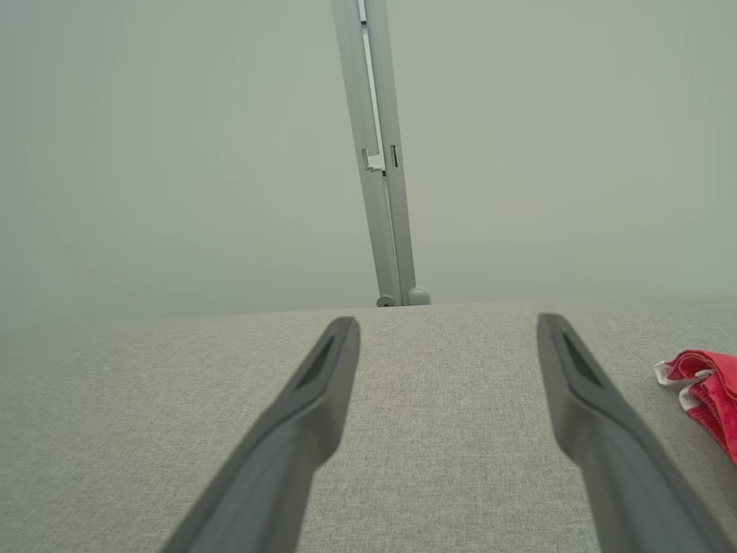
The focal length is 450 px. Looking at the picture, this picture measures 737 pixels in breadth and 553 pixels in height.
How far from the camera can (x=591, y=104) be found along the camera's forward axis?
2.113 feet

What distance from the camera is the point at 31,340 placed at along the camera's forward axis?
1.933 ft

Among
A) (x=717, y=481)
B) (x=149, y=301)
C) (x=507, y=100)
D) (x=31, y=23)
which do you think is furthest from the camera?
(x=149, y=301)

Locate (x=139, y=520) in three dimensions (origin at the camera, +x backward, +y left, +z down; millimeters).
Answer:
(-293, 142, 153)

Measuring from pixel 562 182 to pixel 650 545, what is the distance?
0.727 meters

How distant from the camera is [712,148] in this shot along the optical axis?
0.625 metres

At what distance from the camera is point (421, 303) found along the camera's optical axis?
835 mm

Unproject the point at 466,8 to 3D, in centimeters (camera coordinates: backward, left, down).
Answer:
(-63.6, -14.2, -38.4)

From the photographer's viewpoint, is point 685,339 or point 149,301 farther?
point 149,301

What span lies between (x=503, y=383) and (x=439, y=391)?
0.053 m

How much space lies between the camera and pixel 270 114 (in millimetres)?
750

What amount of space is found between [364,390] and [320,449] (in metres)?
0.293

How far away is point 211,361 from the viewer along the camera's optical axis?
0.456 meters

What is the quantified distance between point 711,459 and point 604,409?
0.872ft

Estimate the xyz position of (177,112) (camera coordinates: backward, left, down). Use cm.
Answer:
(-77.8, 30.4, -26.5)

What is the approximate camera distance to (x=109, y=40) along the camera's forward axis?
75.4cm

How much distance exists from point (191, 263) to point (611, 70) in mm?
784

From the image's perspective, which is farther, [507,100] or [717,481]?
[507,100]

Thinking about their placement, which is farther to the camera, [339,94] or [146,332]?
[339,94]

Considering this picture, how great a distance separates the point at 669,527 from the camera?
0.180 feet

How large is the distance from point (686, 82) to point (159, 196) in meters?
0.876

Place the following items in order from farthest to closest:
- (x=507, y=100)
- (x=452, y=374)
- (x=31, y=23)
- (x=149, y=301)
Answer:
(x=149, y=301) > (x=31, y=23) > (x=507, y=100) > (x=452, y=374)

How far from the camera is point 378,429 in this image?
12.83 inches
